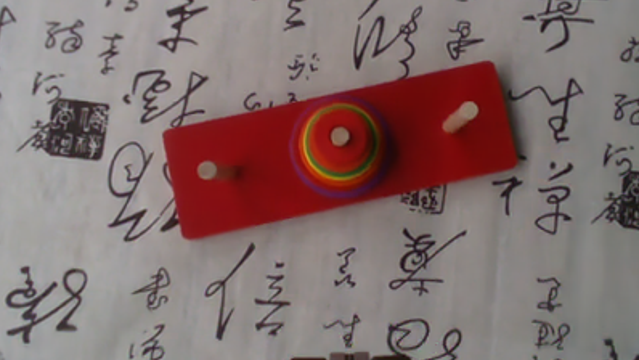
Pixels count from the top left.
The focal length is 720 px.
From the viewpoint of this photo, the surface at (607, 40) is 380 mm away.
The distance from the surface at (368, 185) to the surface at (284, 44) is 90 mm.
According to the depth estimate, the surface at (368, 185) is 363 mm from the camera.
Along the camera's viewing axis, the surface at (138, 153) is 387 mm out.
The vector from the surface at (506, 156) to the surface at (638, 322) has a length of 110 mm.
